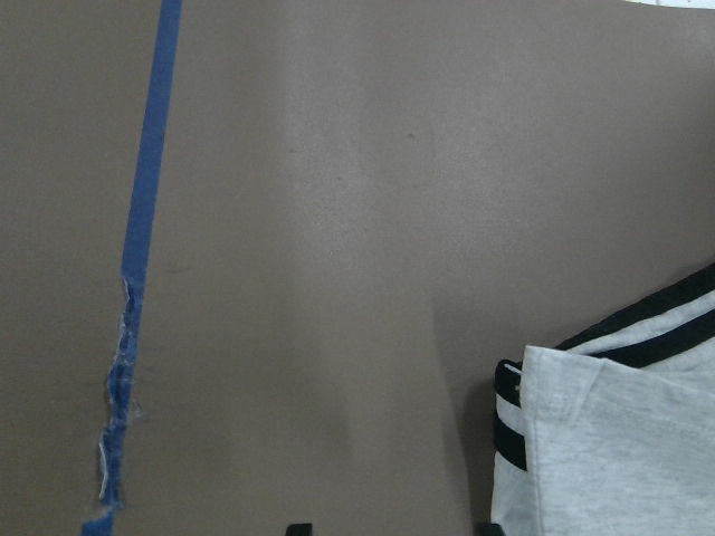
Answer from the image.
**depth of pixel column 245, row 67**
10.0 inches

**Tell me the distance from the camera to pixel column 322, row 194.**
9.5 inches

**Judging by depth only, is pixel column 398, row 347 nearer to the viewer than pixel column 150, row 463? True or false?**
false

**i need the depth for pixel column 333, row 296**
8.9 inches

**In this picture, how far from the camera is pixel column 451, row 400?**
8.7 inches

**From pixel column 451, row 400, how far is pixel column 333, row 296?**
2.6 inches

